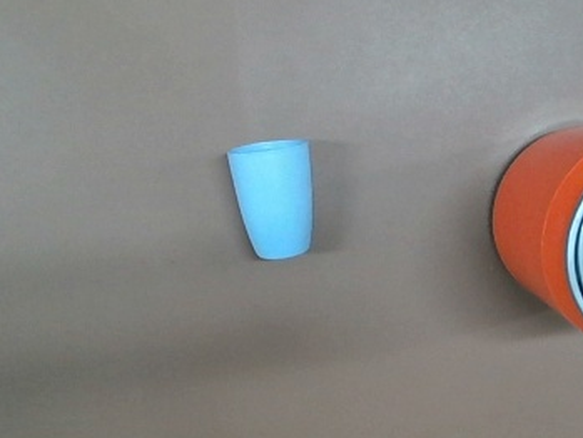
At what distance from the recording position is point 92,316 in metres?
0.707

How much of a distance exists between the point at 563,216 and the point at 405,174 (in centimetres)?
21.5

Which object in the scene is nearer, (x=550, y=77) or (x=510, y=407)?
(x=550, y=77)

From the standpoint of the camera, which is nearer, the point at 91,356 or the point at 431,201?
the point at 431,201

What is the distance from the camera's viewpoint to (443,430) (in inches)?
27.32

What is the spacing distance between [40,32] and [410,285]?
44.4cm

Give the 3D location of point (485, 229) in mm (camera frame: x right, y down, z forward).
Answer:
(203, 11, 659)

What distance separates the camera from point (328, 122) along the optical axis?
0.657 metres

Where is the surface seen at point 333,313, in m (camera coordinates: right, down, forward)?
(0.046, 0.101, 0.685)

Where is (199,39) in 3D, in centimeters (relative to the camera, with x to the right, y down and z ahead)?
(-8.7, -17.4, 65.5)

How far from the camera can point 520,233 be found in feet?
1.800

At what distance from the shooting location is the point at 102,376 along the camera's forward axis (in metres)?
0.716

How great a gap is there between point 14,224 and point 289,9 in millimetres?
356

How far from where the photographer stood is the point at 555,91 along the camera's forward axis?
632 mm

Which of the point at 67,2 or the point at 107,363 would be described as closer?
the point at 67,2

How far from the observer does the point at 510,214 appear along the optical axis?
585 mm

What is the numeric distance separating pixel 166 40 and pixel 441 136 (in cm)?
28.7

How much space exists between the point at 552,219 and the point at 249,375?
0.371m

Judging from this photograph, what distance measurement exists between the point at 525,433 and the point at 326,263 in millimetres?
296

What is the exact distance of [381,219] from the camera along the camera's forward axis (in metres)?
0.667

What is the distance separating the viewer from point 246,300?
69.1cm
